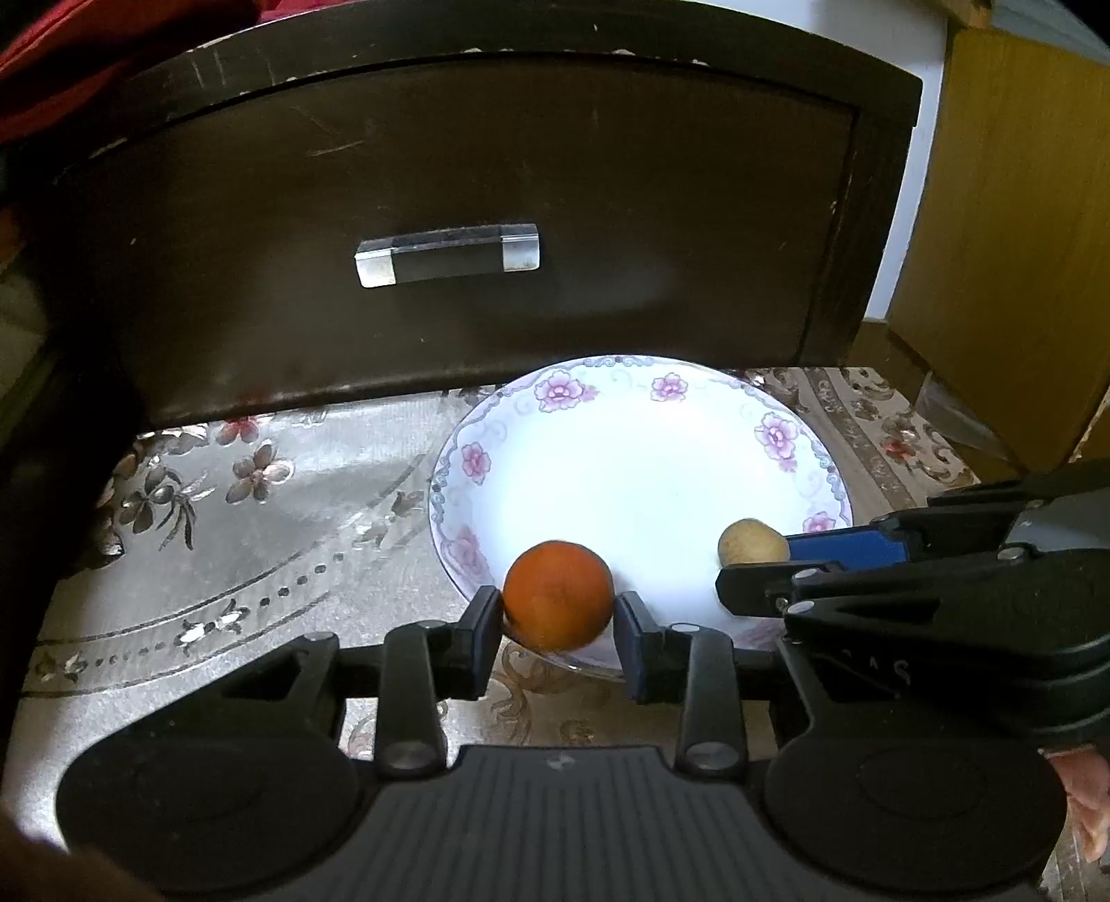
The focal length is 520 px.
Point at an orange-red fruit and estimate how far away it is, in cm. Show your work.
Location: (556, 590)
Edges: (558, 540), (558, 651)
Span in pixels = 651 - 540 = 111 px
Actual span ≈ 3.2 cm
Distance = focal length · actual span / span in pixels = 520 · 3.2 / 111 = 15.0 cm
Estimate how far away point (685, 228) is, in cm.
25.0
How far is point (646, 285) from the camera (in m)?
0.273
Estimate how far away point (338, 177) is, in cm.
20.2
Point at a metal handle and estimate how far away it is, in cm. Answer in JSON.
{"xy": [479, 248], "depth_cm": 22.7}
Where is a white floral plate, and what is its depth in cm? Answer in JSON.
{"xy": [630, 458], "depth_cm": 25.8}
